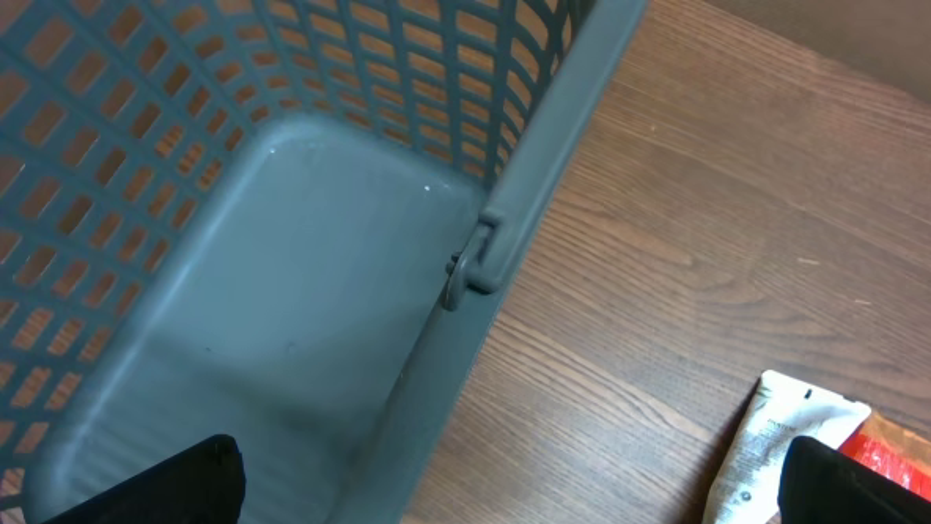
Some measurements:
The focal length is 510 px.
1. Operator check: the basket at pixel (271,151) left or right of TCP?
left
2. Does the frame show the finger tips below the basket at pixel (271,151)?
yes
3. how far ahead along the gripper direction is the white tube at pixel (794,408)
22.1 centimeters
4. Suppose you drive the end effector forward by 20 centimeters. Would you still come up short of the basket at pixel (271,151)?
yes
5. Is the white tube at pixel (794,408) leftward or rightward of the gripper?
right
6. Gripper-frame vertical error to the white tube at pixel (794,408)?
down by 16.9 centimeters
